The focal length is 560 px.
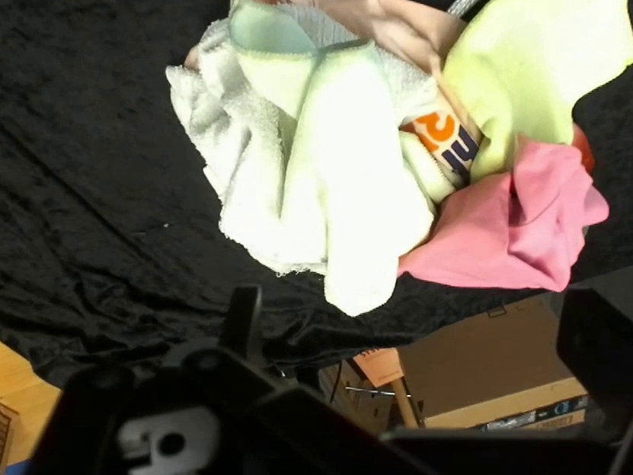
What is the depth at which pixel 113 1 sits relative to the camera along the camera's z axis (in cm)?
41.5

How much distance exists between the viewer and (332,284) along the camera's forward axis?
430mm

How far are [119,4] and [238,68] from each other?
0.120 m

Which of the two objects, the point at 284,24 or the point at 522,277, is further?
the point at 522,277

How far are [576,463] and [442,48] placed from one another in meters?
0.415

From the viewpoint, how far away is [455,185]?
48.6 centimetres

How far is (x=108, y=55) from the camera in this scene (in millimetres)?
441

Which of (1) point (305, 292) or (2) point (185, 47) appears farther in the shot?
(1) point (305, 292)

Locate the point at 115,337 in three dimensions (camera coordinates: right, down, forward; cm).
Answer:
(-23.6, 11.7, 65.4)

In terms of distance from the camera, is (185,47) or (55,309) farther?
(55,309)

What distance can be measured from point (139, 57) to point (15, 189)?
0.178 meters

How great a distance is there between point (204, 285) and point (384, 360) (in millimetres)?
883

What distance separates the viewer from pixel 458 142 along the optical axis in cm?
46.4

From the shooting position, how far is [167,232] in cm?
57.2

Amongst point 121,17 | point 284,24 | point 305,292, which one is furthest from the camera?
point 305,292

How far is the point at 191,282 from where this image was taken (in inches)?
24.65

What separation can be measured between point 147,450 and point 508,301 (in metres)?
0.700

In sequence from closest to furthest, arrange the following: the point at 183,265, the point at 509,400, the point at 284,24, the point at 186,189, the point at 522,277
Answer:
the point at 284,24
the point at 522,277
the point at 186,189
the point at 183,265
the point at 509,400

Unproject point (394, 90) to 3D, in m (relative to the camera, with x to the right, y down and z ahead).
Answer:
(0.060, -0.113, 0.428)

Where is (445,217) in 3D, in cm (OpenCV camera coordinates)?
(10.7, -1.7, 46.7)

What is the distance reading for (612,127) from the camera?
0.577 metres

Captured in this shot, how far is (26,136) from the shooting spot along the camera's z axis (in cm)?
47.5

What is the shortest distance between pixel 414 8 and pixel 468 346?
89.6cm
